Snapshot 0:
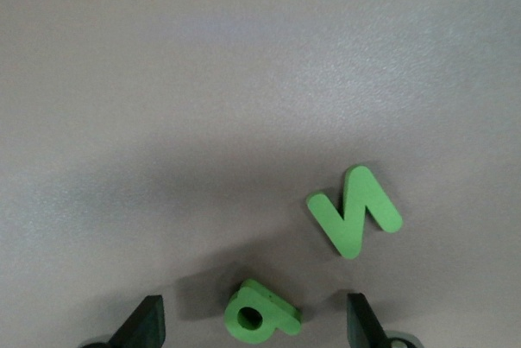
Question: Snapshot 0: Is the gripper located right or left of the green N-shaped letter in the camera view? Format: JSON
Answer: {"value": "left"}

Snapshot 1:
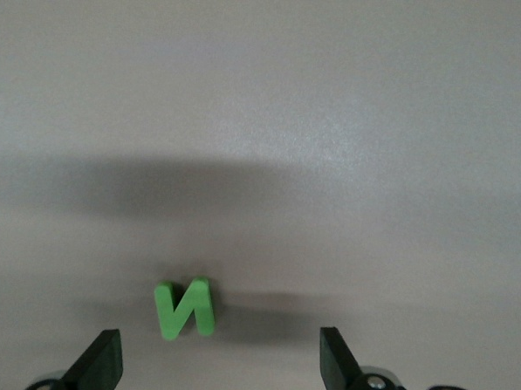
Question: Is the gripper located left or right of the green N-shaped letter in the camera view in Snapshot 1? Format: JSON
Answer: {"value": "right"}

